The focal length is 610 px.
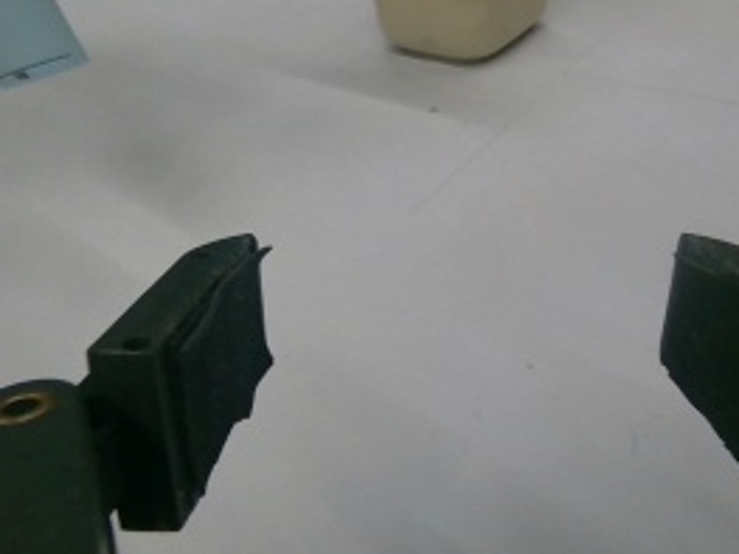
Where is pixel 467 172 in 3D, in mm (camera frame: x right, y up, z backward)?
(42, 44, -253)

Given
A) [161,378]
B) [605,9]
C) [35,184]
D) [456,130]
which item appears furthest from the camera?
[605,9]

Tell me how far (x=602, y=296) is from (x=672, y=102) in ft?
0.42

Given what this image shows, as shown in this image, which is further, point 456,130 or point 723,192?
point 456,130

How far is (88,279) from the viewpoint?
24.6 centimetres

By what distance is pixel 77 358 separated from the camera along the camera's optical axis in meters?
0.21

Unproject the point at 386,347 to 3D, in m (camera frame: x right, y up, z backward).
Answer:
(0.006, -0.022, -0.194)

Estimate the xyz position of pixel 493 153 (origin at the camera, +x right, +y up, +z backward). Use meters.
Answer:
(0.054, 0.054, -0.261)

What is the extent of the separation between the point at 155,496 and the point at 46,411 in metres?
0.02

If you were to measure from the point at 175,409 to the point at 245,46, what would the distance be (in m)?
0.37

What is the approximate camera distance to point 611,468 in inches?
5.96

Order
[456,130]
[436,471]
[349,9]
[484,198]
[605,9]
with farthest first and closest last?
[349,9] > [605,9] > [456,130] > [484,198] > [436,471]

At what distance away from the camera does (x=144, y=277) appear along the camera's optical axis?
9.51 inches

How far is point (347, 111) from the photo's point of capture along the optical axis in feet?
1.02

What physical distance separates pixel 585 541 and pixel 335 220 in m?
0.15

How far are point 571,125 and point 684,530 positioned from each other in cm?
18.2

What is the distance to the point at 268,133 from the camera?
308 mm

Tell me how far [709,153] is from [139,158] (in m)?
0.26

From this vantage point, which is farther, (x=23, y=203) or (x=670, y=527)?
(x=23, y=203)

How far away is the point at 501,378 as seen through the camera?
177 mm

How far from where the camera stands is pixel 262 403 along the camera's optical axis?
18.7 centimetres

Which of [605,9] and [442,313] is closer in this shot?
[442,313]

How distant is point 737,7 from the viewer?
1.072 ft
